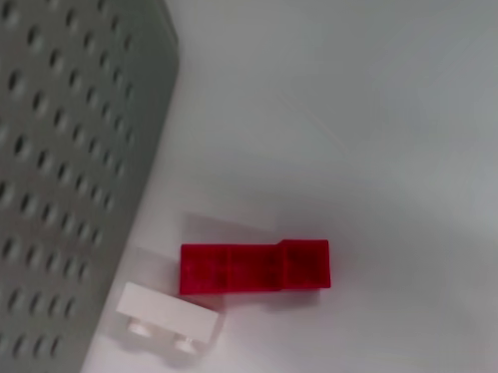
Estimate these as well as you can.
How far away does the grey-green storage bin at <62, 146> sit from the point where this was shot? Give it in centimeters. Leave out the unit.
14.3
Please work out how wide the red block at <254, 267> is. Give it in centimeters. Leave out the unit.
1.5
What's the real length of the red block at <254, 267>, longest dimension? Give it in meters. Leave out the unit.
0.047
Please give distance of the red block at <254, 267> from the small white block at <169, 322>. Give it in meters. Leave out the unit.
0.031
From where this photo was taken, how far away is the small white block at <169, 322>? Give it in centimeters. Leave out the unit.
18.5
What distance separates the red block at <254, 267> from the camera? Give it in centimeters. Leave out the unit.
19.5
